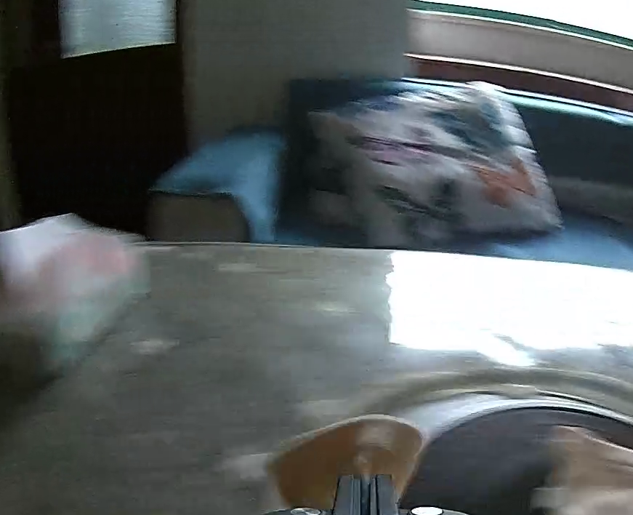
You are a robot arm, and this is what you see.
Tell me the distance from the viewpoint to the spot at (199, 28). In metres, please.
1.870 metres, roughly.
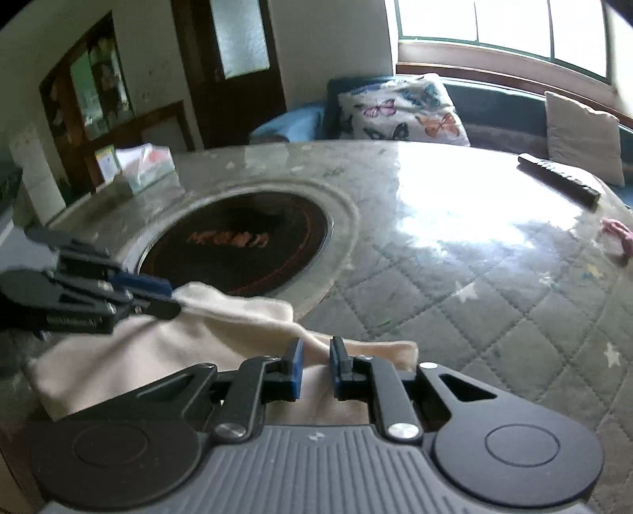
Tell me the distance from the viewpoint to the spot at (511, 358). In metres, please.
0.162 metres, roughly.
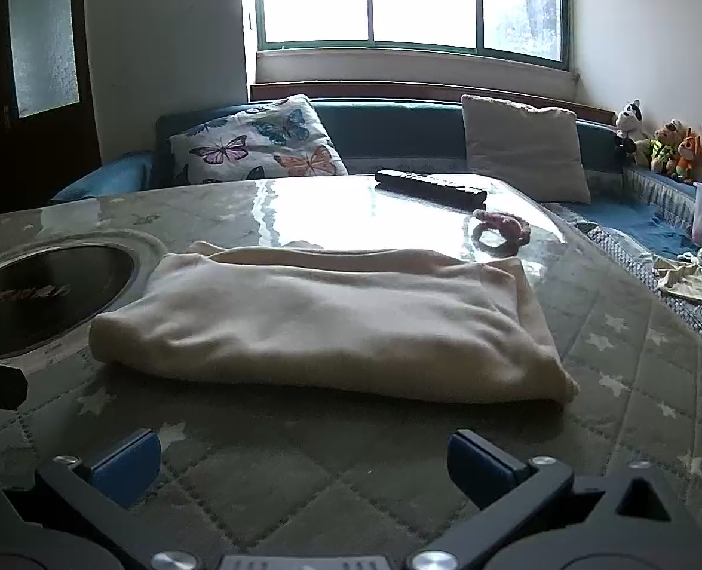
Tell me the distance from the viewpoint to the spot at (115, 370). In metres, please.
0.254 metres, roughly.
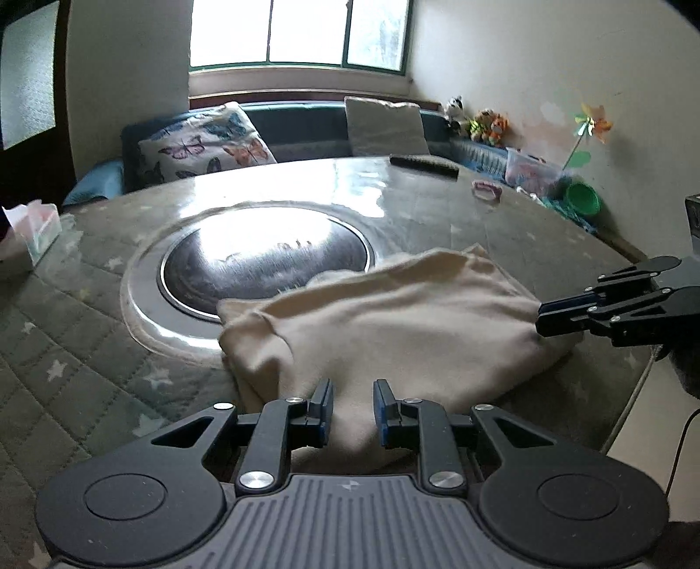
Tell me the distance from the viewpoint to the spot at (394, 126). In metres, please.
1.975 metres, roughly.
